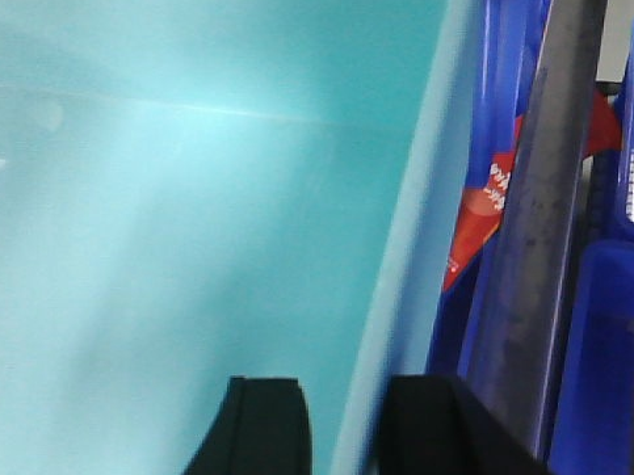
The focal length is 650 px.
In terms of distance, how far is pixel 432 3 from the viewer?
0.610 ft

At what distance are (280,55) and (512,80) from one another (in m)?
0.189

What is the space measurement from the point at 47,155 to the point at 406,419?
191mm

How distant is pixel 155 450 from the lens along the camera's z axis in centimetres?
22.2

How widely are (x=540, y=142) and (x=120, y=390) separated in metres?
0.273

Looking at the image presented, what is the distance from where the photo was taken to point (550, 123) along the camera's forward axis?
15.05 inches

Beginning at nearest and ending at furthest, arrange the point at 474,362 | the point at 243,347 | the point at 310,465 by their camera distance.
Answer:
the point at 310,465 → the point at 243,347 → the point at 474,362

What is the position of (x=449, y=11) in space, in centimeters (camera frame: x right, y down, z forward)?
(3.0, -5.1, 14.5)

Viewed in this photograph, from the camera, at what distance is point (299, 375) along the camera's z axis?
227 millimetres

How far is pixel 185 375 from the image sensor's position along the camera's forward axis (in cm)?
22.7

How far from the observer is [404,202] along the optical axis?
0.121m

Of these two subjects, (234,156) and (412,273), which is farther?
(234,156)

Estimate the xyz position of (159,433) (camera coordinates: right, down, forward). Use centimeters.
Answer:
(-5.4, 6.7, 22.4)

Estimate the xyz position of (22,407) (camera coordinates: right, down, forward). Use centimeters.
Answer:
(-9.8, 5.7, 22.1)

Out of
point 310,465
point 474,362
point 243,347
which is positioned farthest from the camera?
point 474,362

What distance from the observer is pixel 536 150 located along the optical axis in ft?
1.230

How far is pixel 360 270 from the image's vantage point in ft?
0.757

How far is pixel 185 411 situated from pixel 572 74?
31.0 centimetres

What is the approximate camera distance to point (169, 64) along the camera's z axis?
9.92 inches

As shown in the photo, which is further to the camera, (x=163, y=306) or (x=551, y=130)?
(x=551, y=130)

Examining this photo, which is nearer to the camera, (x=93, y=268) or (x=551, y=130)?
(x=93, y=268)

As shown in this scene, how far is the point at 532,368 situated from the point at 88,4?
24.4cm

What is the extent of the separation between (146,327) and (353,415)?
138mm
